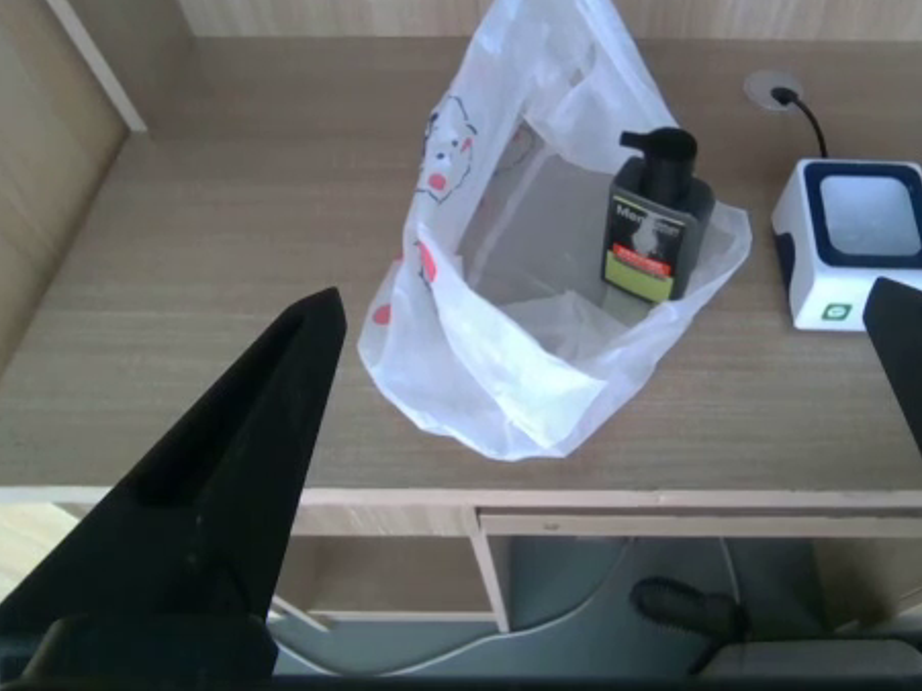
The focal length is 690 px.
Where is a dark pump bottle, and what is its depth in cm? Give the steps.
Pixel: (659, 199)
Endpoints: (609, 204), (705, 223)
Size in pixels = √((705 − 609)² + (223 − 204)²) = 98 px
True size ≈ 6.2 cm
Distance = focal length × true size ÷ size in pixels = 690 × 6.2 ÷ 98 = 43.7 cm
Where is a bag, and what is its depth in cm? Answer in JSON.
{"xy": [510, 350], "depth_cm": 37.0}
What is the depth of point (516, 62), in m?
0.465
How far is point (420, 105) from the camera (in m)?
0.622
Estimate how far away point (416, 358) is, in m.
0.413
